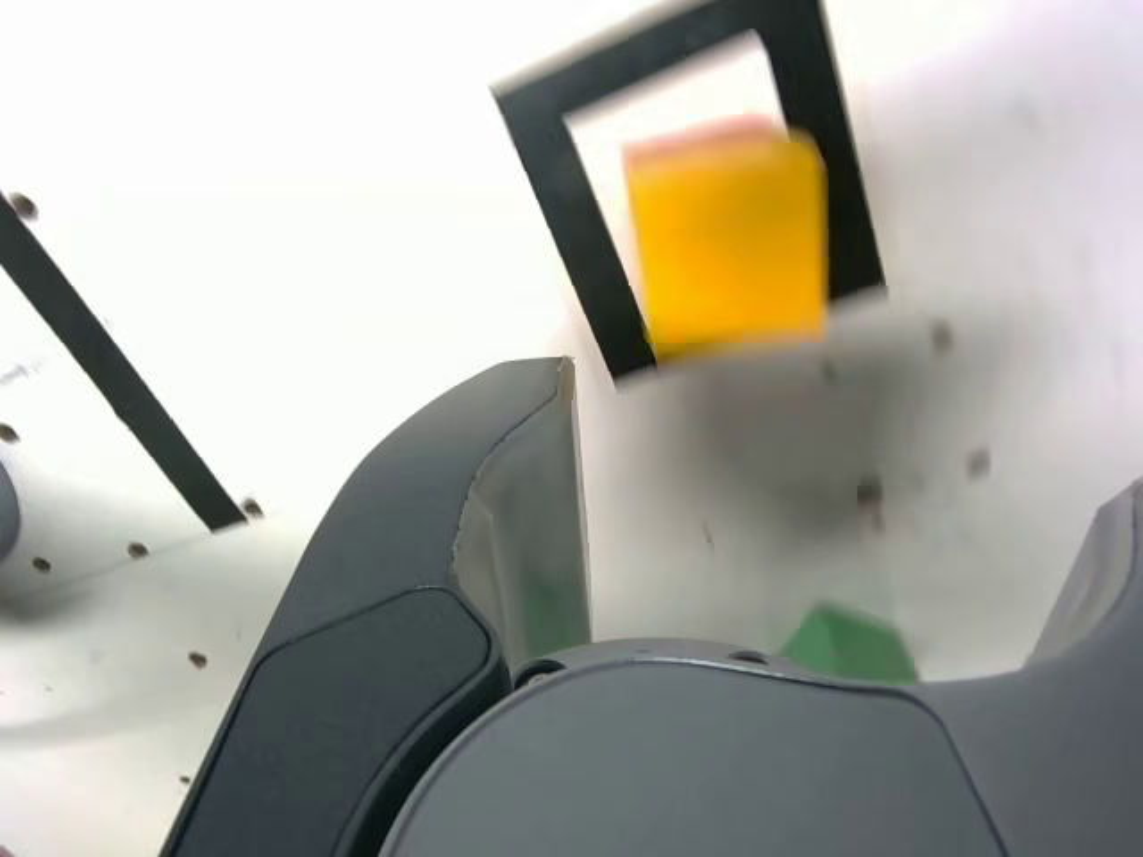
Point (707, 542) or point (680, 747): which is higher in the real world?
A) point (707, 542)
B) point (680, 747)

B

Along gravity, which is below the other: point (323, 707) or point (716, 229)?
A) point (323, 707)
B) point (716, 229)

B

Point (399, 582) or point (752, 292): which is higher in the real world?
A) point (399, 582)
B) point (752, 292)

A

